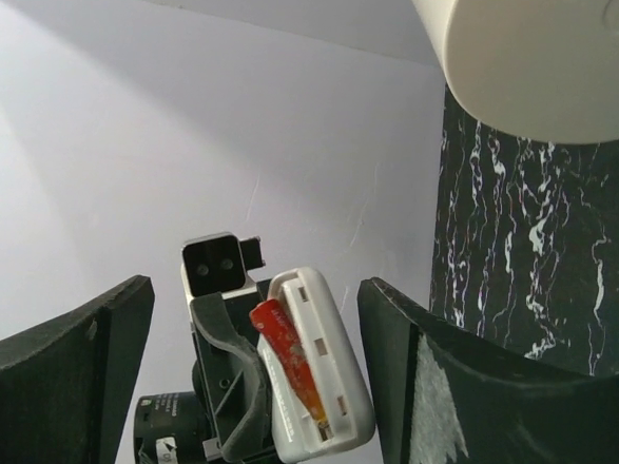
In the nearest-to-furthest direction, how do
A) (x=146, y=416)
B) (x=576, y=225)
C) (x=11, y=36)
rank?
(x=146, y=416) < (x=576, y=225) < (x=11, y=36)

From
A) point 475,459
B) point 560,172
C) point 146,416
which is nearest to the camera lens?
point 475,459

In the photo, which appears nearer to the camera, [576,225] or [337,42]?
[576,225]

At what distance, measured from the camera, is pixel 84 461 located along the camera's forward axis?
0.091 m

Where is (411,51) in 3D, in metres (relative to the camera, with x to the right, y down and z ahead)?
(0.188, -0.336, 0.863)

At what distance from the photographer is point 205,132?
0.779 meters

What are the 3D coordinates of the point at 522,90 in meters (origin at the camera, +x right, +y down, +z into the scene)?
(0.161, -0.108, 0.358)

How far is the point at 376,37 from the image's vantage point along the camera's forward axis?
83.7cm

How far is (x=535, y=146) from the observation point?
0.598 meters

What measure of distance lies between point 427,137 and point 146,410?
2.341 ft

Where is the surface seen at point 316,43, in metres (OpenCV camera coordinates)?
(0.012, -0.352, 0.856)

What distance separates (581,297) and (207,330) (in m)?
0.401

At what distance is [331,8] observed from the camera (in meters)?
0.776

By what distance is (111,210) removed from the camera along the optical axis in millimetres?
722

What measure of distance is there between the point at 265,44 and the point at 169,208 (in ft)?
1.151

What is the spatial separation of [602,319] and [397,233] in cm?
39.9

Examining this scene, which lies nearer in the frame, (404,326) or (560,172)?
(404,326)

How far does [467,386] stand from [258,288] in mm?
252

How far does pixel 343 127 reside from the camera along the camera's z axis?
0.837m

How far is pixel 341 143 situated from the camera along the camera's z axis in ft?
2.726

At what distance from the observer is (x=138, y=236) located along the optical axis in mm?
725

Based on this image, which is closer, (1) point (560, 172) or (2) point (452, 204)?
(1) point (560, 172)

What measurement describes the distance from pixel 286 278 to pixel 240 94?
722 mm
